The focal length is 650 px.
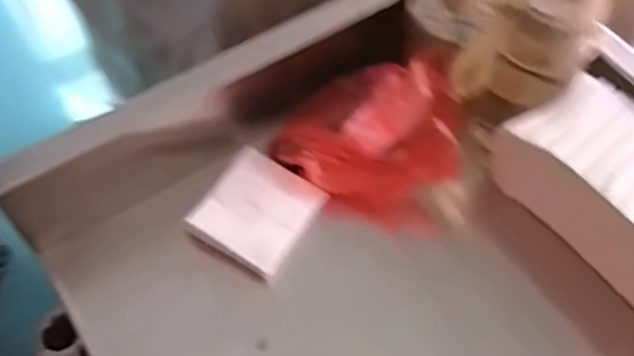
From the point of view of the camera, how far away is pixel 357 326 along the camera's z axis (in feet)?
1.808

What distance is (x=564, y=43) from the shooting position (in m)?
0.497

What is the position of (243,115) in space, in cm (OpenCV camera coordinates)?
(-7.2, -6.2, 63.8)

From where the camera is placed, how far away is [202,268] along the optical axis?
1.853 ft

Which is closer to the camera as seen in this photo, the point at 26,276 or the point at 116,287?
the point at 116,287

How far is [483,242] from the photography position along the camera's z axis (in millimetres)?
563

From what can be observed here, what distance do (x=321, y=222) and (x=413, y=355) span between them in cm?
14.1

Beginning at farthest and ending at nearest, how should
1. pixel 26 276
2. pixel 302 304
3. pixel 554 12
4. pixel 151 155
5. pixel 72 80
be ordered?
pixel 72 80
pixel 26 276
pixel 151 155
pixel 302 304
pixel 554 12

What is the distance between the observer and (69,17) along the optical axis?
150.2 cm

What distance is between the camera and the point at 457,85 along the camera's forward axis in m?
0.575

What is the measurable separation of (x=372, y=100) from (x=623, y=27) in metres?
0.659

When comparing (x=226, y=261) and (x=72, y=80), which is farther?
(x=72, y=80)

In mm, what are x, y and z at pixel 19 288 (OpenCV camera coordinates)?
(-681, 252, 1474)

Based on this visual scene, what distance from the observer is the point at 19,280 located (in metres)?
1.472

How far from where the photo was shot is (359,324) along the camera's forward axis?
1.809 feet

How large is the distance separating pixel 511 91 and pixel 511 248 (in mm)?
140

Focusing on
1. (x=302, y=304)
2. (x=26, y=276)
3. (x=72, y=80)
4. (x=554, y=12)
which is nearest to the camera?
(x=554, y=12)

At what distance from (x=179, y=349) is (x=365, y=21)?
1.084ft

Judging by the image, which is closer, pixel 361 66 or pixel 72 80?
pixel 361 66

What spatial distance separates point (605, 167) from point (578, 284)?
0.345ft

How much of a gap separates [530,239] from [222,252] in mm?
270

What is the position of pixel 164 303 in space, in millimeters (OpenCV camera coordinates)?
(-129, 107, 547)

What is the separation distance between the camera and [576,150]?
1.735 feet
